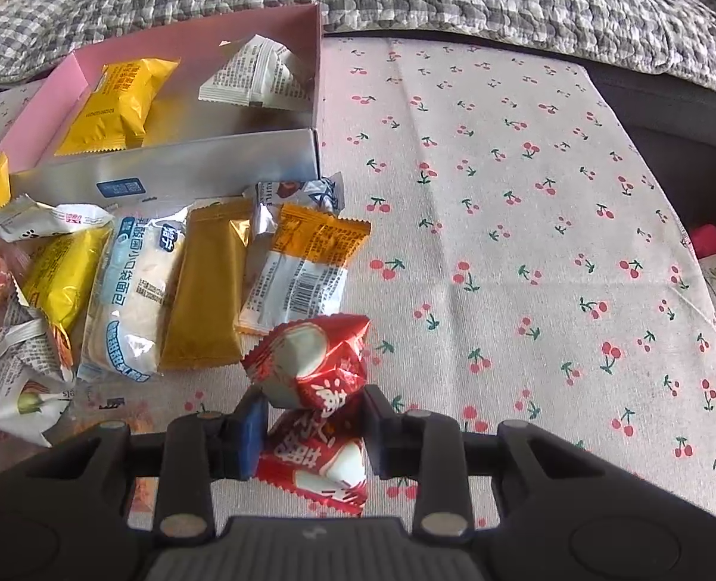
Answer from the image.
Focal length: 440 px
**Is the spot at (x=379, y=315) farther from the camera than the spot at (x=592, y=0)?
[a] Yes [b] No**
[b] No

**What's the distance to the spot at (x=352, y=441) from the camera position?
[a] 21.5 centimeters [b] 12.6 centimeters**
[b] 12.6 centimeters

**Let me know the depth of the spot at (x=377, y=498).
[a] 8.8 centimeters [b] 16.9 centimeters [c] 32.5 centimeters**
[b] 16.9 centimeters

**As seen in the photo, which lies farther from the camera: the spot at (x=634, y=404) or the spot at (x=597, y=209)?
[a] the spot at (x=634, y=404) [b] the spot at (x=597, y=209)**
[b] the spot at (x=597, y=209)

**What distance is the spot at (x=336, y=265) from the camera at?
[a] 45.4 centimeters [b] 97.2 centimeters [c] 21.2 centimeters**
[c] 21.2 centimeters

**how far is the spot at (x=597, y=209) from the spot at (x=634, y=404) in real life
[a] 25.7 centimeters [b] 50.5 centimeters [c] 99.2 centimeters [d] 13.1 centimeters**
[d] 13.1 centimeters

